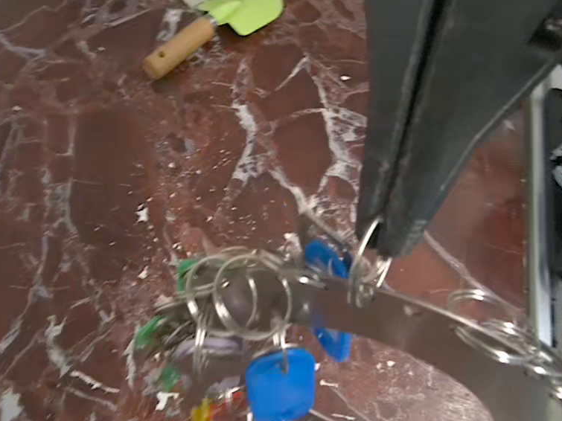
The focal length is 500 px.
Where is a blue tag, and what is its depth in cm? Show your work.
Position in the image: (280, 373)
Edge pixels: (247, 390), (316, 381)
Apparent size = sqrt((316 - 247)**2 + (390 - 381)**2) = 70 px
Real size ~ 2.1 cm
Depth = focal length * real size / apparent size = 500 * 2.1 / 70 = 15.0 cm
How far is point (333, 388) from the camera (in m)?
0.35
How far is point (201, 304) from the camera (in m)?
0.14
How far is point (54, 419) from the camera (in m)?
0.33
